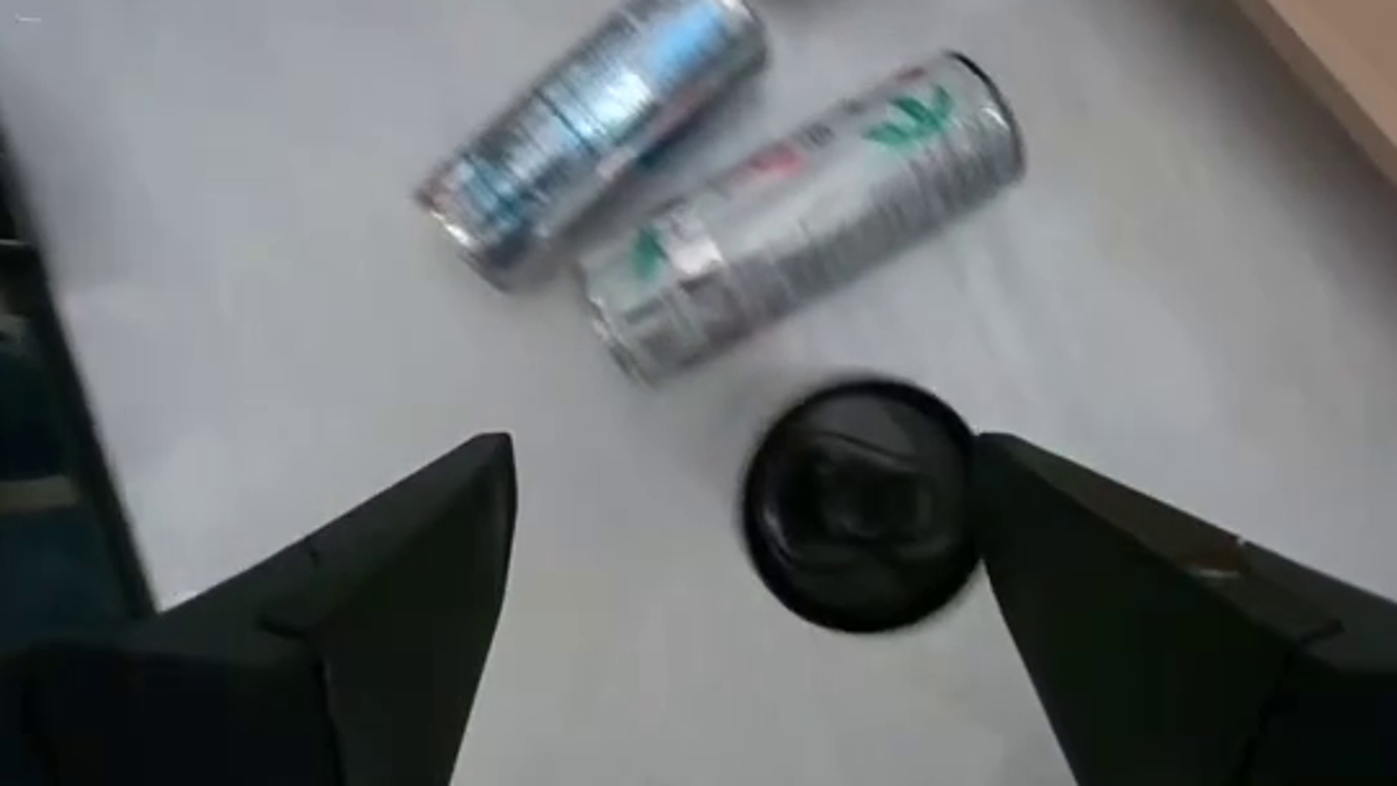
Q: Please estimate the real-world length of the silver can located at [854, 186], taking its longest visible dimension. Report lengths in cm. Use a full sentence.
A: The longest measurement of the silver can located at [854, 186] is around 15.6 centimetres.
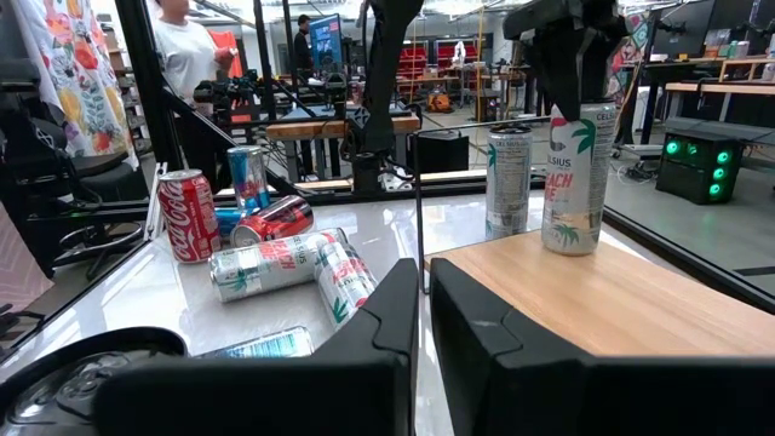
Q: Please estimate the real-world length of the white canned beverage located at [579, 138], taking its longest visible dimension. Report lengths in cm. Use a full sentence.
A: The longest measurement of the white canned beverage located at [579, 138] is around 15.1 centimetres.
